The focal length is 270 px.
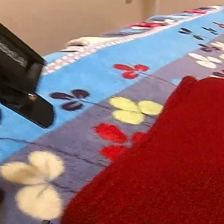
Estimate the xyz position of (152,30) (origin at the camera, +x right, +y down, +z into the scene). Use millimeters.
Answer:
(100, -204, 645)

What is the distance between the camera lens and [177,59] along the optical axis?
510 mm

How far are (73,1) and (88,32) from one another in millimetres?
281

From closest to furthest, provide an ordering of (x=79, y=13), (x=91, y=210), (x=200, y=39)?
(x=91, y=210), (x=200, y=39), (x=79, y=13)

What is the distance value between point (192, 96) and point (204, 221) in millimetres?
174

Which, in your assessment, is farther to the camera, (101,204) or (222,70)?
(222,70)

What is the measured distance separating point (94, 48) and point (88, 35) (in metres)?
1.39

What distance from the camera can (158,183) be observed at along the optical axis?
7.42 inches

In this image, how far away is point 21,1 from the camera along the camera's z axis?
1.26 m

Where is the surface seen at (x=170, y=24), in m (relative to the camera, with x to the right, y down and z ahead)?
(0.161, -0.248, 0.721)

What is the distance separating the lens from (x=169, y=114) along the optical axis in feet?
0.91

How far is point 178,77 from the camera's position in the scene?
43.4 cm

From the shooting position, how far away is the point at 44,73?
403 mm

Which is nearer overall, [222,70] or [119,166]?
[119,166]

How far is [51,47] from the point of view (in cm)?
157.3

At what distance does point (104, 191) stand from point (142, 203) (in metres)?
0.03

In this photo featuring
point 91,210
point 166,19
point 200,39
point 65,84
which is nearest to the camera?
point 91,210

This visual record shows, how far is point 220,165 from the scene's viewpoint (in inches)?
8.04

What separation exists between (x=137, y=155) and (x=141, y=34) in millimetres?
451

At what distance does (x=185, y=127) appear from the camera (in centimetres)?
25.3

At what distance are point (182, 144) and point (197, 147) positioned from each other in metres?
0.01

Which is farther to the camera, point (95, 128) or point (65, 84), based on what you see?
point (65, 84)

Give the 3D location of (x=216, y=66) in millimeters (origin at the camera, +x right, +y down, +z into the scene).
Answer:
(210, -99, 516)
